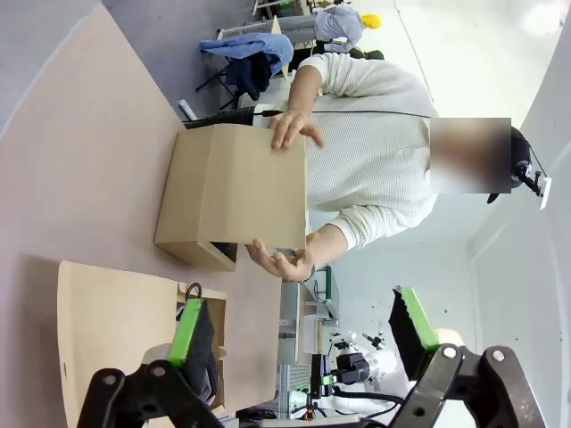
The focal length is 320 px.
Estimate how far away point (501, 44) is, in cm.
238.3
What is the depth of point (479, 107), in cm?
256.8
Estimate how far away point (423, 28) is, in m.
2.786
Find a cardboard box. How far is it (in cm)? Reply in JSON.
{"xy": [235, 191], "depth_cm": 56.5}
